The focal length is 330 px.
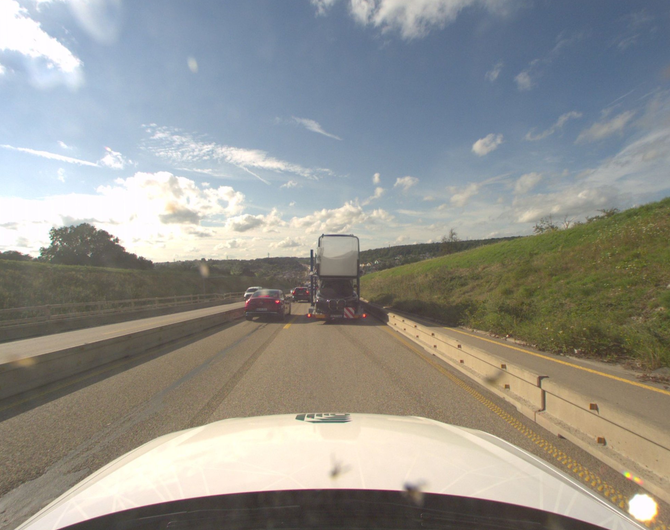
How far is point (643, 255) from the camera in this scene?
12558 millimetres

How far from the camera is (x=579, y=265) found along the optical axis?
15348mm

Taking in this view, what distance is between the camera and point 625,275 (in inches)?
479

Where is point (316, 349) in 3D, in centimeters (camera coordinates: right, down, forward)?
(-48, 204, 804)

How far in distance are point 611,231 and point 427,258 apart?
4690 cm

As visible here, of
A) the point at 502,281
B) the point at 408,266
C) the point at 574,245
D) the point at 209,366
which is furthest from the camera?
the point at 408,266

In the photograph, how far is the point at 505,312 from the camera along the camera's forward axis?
35.9 feet

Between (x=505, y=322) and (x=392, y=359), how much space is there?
5033 mm

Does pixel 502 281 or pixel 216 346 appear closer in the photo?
pixel 216 346

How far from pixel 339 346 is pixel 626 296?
373 inches

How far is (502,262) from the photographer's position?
28.1 m

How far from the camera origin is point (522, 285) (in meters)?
16.8

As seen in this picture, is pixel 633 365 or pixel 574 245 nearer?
pixel 633 365

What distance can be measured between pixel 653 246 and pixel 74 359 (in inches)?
716

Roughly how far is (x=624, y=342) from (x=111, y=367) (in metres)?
10.4

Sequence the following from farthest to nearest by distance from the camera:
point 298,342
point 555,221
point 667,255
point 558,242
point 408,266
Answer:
point 408,266, point 555,221, point 558,242, point 667,255, point 298,342

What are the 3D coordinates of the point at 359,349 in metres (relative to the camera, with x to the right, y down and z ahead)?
(0.56, 2.04, 8.10)

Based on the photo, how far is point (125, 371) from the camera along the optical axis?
5943 mm

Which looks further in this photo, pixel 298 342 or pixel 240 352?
pixel 298 342

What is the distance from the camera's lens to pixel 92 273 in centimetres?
7012

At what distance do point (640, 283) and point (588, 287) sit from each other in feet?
5.35

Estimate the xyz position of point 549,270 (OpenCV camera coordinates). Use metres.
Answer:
(9.98, 0.28, 16.18)

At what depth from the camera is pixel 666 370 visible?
5.15m
